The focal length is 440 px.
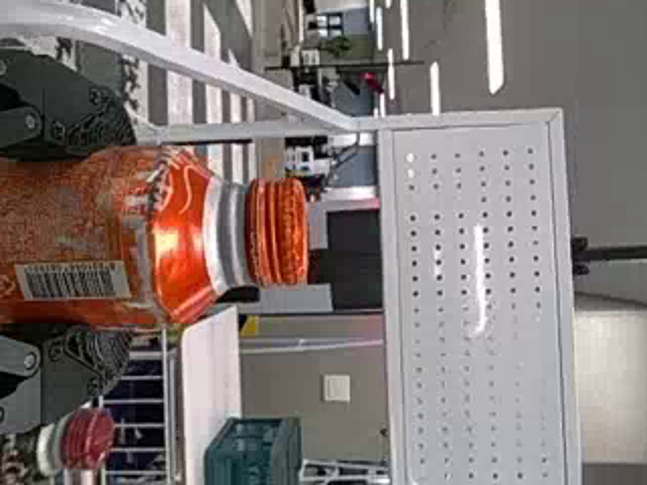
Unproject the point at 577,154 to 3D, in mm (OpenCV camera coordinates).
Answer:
(1538, -536, 2765)

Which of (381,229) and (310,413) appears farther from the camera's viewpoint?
(310,413)

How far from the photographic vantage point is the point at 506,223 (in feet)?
1.57

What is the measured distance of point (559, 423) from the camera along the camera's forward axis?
1.571ft

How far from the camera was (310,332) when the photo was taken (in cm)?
211.9

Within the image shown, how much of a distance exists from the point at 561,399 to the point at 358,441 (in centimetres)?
175.2

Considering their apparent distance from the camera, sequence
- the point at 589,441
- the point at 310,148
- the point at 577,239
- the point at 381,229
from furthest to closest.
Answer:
the point at 310,148
the point at 589,441
the point at 577,239
the point at 381,229

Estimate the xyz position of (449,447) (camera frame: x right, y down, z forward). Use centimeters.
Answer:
(13.3, 21.8, 47.3)

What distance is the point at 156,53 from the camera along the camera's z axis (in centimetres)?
27.8

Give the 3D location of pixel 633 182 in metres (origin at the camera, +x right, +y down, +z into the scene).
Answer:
(1.581, -0.306, 2.342)

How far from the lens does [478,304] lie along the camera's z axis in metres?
0.48

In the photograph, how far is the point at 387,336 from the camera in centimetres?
46.9

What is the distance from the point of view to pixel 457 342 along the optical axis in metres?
0.48

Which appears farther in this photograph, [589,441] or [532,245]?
[589,441]

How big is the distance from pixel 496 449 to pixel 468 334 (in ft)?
0.41

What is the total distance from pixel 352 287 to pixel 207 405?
0.58 meters

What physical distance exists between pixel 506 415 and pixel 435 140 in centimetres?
30.1

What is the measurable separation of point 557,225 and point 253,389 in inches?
73.83

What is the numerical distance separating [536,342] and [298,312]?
5.594 ft

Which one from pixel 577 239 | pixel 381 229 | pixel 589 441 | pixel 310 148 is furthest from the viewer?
pixel 310 148

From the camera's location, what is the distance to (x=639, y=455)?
2034 millimetres

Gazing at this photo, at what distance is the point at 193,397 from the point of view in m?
1.19

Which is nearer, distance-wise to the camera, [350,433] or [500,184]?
[500,184]
